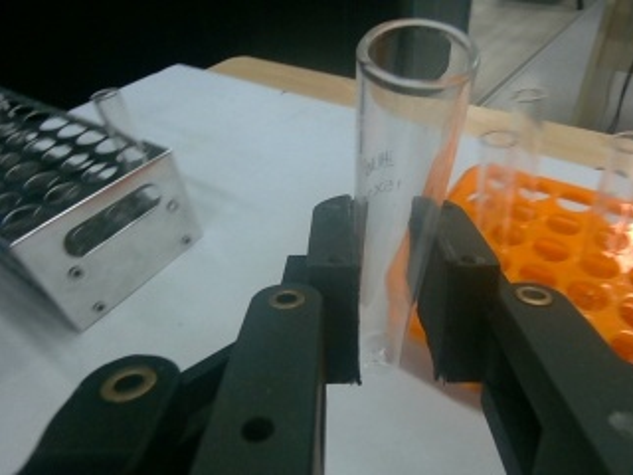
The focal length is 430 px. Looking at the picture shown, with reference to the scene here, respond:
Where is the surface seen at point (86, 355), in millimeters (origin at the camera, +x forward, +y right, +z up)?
(261, -133, -68)

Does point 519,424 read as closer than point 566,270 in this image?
Yes

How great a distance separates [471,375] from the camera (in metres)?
0.082

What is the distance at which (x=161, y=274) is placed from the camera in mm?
304

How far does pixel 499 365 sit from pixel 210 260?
0.256 m

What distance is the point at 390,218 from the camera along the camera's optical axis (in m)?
0.071

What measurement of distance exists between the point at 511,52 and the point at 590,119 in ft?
3.676

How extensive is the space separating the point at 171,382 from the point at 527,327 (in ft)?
0.171

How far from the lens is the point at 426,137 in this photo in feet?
0.194

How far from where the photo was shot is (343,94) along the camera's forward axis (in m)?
0.529

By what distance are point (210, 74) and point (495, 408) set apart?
576 mm

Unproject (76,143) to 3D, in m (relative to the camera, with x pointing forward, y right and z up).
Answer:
(0.297, -0.157, 0.062)

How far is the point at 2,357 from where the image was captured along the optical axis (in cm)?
26.8

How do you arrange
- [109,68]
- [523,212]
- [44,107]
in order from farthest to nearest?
[109,68] → [44,107] → [523,212]

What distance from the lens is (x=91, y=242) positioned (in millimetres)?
267

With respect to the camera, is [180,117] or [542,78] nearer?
[180,117]

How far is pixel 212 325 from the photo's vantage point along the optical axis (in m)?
0.265
